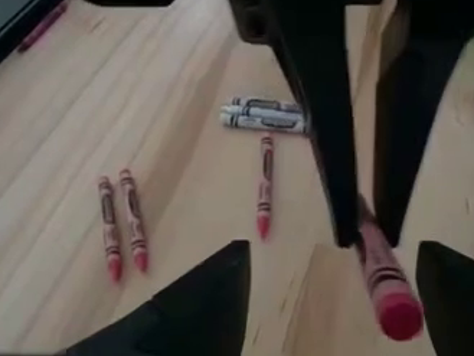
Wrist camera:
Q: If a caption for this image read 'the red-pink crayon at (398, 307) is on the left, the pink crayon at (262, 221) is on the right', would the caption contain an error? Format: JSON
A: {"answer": "yes"}
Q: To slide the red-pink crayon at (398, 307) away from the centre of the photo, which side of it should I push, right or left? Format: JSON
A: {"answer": "left"}
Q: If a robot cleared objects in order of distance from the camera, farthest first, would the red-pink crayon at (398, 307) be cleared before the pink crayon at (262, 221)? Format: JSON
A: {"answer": "no"}
